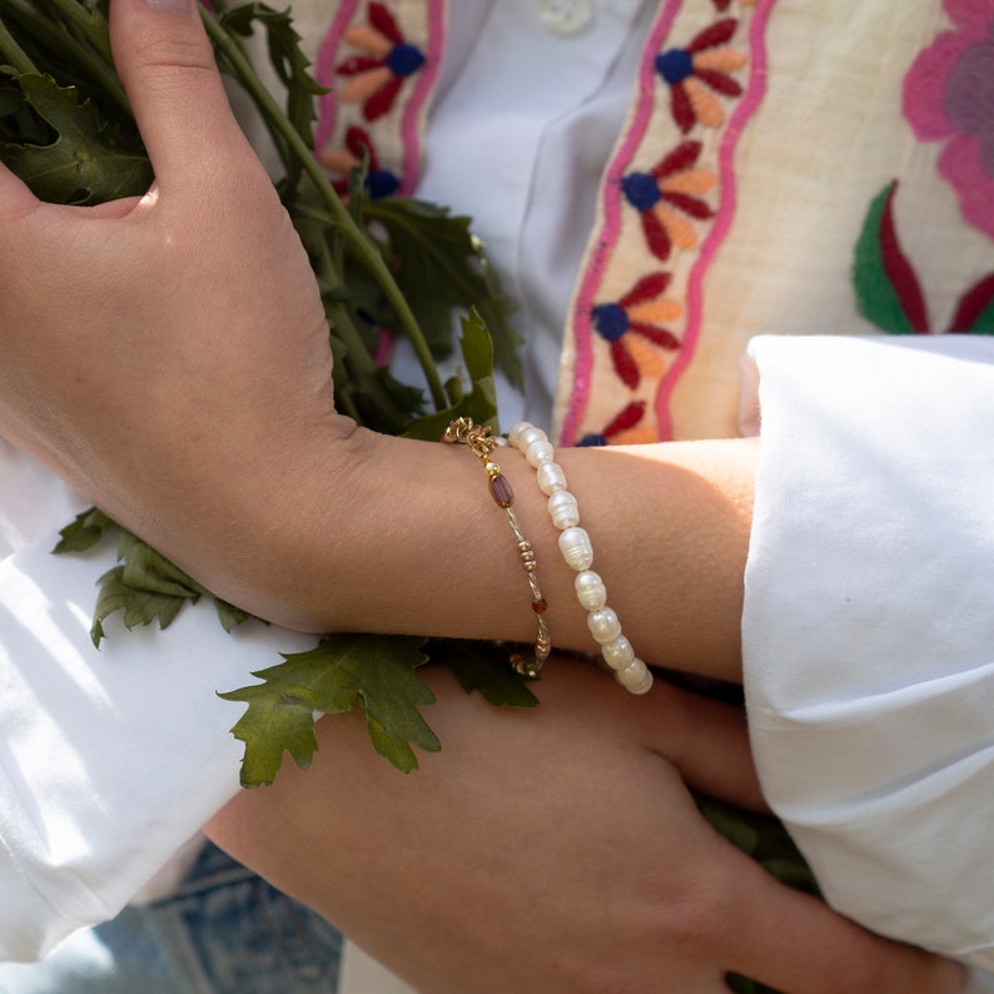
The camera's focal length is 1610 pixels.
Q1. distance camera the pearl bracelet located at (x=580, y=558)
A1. Roughly 36.7 centimetres.

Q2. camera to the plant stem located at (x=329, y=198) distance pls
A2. Roughly 38.7 centimetres.

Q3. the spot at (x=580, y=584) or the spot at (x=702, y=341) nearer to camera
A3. The spot at (x=580, y=584).

